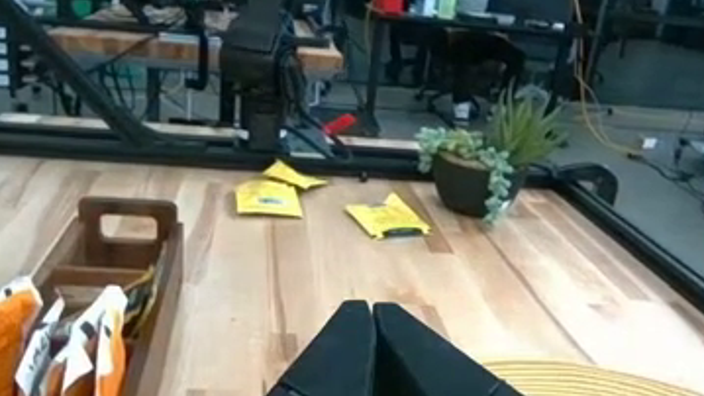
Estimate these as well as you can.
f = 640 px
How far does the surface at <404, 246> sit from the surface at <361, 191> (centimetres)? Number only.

13.8

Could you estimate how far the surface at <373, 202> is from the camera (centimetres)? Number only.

68.6

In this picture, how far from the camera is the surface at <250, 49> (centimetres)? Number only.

69.3

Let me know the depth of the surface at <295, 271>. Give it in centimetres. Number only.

52.3

